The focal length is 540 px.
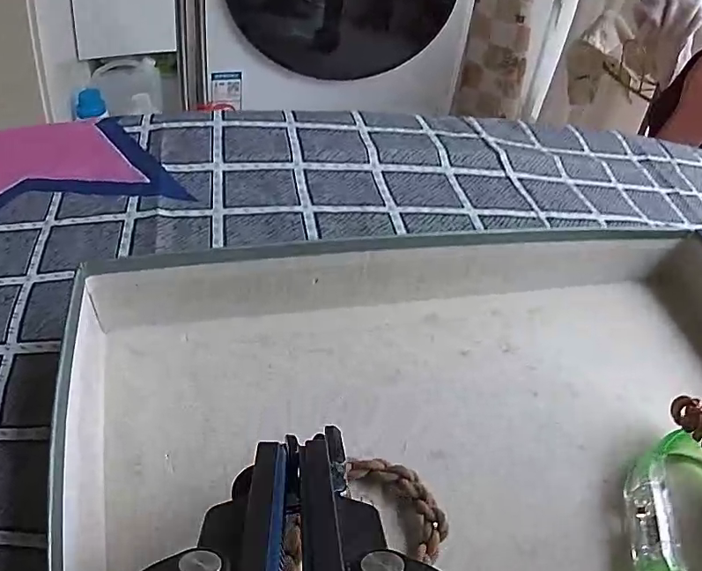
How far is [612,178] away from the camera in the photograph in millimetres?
336

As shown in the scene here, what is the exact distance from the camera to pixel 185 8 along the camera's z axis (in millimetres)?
786

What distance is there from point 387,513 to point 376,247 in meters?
0.094

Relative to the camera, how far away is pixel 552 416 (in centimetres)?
19.0

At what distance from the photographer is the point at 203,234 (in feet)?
0.786

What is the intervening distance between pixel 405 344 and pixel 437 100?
1160 millimetres

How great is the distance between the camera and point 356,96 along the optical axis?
3.867ft

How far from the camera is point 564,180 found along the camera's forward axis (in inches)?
12.61

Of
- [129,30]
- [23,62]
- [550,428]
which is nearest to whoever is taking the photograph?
[550,428]

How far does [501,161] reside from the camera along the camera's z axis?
0.319m

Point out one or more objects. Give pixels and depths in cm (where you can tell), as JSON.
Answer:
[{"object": "shallow white tray", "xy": [377, 323], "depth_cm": 20.9}, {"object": "pink star", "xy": [25, 174], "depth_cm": 25.8}, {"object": "braided tan rope bracelet", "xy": [417, 500]}]

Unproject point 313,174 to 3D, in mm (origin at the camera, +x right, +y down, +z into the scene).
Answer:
(-19, -58, 282)

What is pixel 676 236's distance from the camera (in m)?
0.243

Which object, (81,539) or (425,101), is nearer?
(81,539)

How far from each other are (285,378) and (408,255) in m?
0.064

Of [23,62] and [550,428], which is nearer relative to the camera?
[550,428]

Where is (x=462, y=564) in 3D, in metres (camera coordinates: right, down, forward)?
(0.035, 0.082, 0.145)

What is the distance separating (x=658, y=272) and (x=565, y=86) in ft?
2.706
